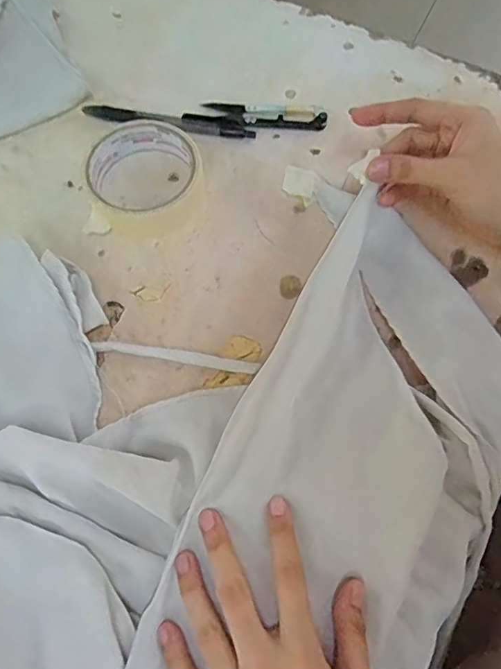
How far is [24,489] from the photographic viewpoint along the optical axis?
0.898 ft

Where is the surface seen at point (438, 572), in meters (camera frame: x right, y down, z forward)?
(0.112, 0.141, 0.272)

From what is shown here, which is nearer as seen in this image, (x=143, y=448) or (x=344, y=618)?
(x=344, y=618)

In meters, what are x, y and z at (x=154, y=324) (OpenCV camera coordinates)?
(-0.067, -0.006, 0.338)

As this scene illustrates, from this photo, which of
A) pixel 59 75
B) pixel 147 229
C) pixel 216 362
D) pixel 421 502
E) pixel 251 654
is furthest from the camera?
pixel 59 75

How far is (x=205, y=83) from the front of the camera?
0.418 metres

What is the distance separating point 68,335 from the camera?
319 mm

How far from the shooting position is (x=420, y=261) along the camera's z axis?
0.336m

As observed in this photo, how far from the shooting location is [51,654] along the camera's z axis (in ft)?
0.773

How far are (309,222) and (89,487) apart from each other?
23.9 cm

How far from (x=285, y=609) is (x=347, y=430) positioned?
0.106 meters

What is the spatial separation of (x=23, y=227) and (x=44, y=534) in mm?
226

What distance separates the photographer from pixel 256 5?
0.453 meters

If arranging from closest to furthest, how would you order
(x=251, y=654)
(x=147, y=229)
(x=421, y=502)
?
(x=251, y=654)
(x=421, y=502)
(x=147, y=229)

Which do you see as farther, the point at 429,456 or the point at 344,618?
the point at 429,456

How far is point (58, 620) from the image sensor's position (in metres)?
0.242

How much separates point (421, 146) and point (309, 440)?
0.223 metres

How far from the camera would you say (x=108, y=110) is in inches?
15.90

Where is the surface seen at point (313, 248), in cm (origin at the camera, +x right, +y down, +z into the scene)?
(4.7, -6.4, 35.6)

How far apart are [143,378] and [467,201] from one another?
248 mm

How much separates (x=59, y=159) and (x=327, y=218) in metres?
0.218

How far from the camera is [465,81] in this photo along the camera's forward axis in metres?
0.416

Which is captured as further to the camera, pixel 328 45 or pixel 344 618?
pixel 328 45
